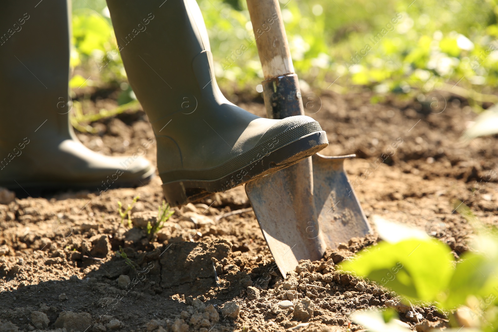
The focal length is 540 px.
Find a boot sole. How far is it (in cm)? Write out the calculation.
Pixel: (246, 172)
Edge pixels: (166, 200), (326, 141)
Size in pixels = √((326 − 166)² + (200 − 141)²) = 171 px
True size ≈ 26.9 cm
Depth = focal length × true size / size in pixels = 540 × 26.9 / 171 = 84.9 cm
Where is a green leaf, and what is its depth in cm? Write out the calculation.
Pixel: (406, 268)
Edge pixels: (341, 263), (452, 272)
Size in pixels = √((452 − 341)² + (272 − 263)²) = 111 px
True size ≈ 11.2 cm
Depth = focal length × true size / size in pixels = 540 × 11.2 / 111 = 54.5 cm
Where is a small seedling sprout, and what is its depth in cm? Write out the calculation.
Pixel: (159, 220)
Edge pixels: (148, 236), (169, 204)
Size in pixels = √((169 − 148)² + (236 − 204)²) = 38 px
True size ≈ 7.1 cm
Depth = focal length × true size / size in pixels = 540 × 7.1 / 38 = 100.9 cm
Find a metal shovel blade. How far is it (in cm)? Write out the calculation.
Pixel: (306, 209)
Edge pixels: (262, 231), (351, 187)
Size in pixels = √((351 − 262)² + (231 − 187)²) = 99 px
True size ≈ 17.4 cm
Depth = focal length × true size / size in pixels = 540 × 17.4 / 99 = 94.9 cm
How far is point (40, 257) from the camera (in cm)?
93.4
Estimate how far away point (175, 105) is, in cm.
93.0
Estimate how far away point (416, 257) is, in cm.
54.4
